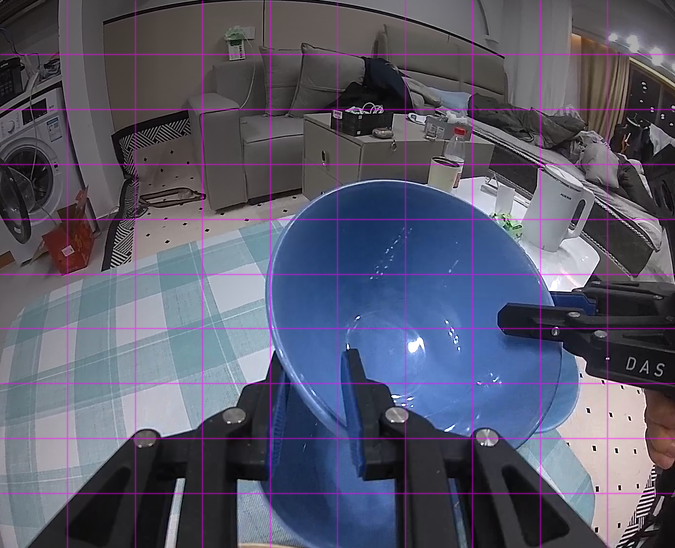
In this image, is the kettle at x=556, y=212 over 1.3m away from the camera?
No.
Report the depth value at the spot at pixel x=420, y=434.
About 0.070m.
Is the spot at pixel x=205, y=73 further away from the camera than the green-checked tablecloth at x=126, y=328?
Yes.
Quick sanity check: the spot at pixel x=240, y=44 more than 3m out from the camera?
No.
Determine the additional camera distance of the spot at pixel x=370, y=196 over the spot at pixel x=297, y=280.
About 0.035m.
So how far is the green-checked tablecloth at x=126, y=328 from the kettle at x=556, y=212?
About 0.995m.
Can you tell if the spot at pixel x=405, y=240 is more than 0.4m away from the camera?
No.
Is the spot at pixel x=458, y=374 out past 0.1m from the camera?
Yes.
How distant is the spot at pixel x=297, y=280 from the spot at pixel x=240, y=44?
About 1.994m.
